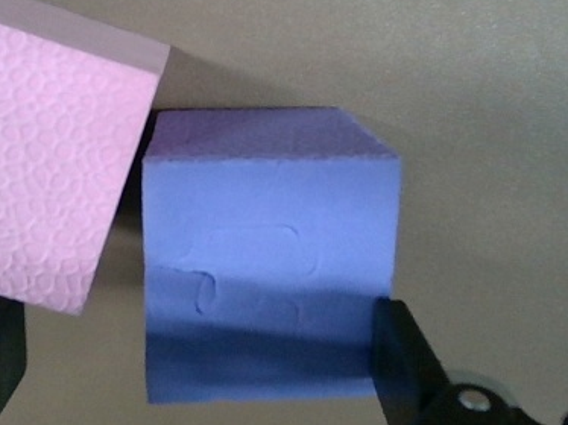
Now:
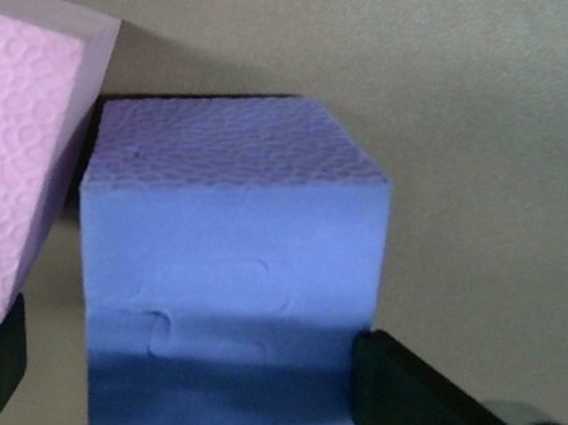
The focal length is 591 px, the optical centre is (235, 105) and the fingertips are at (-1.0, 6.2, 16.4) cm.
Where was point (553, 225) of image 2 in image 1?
[562, 232]
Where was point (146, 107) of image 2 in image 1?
[193, 115]
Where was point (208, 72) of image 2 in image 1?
[248, 90]
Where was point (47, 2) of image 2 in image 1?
[110, 32]
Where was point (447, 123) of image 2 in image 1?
[464, 139]
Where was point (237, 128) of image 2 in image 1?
[271, 127]
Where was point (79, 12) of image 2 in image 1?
[136, 41]
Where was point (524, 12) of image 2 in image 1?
[535, 39]
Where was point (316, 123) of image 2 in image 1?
[340, 123]
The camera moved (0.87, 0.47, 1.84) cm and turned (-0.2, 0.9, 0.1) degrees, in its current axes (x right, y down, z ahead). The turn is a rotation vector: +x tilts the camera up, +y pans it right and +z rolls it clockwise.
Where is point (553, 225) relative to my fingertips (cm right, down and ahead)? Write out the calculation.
In image 1: (562, 232)
Lens distortion: small
Without the rotation = (562, 232) rotated by (0.2, -0.9, -0.1) degrees = (550, 228)
Parallax in x = 550 - 553 = -3 px, too small to triangulate
Estimated depth ≈ 18.2 cm
Right of the camera = (x - centre x) × depth / focal length = (553 - 235) × 18.2 / 591 = 9.8 cm
Down from the camera = (y - centre y) × depth / focal length = (225 - 105) × 18.2 / 591 = 3.7 cm
Offset = (right, down, depth) - fingertips = (9.8, 3.7, 18.2) - (-1.0, 6.2, 16.4) = (10.8, -2.5, 1.8) cm
Would closing now pinch that exact spot? no
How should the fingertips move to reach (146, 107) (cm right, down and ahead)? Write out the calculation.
In image 1: (193, 115)
Lens distortion: small
Without the rotation = (193, 115) rotated by (0.2, -0.9, -0.1) degrees = (184, 113)
Parallax in x = 184 - 146 = 38 px
Pixels from centre = 184 - 235 = -51 px
Depth = (focal length × move right - pixels from centre × move ahead) / parallax = (591 × 0.87 - (-51) × 1.84) / 38 = (514.17 - (-93.84)) / 38 = 608.01 / 38 = 16.0 cm
Right of the camera = (x - centre x) × depth / focal length = (146 - 235) × 16.0 / 591 = -2.4 cm
Down from the camera = (y - centre y) × depth / focal length = (107 - 105) × 16.0 / 591 = 0.1 cm
Offset = (right, down, depth) - fingertips = (-2.4, 0.1, 16.0) - (-1.0, 6.2, 16.4) = (-1.4, -6.1, -0.4) cm
Would closing now pinch that exact spot? no
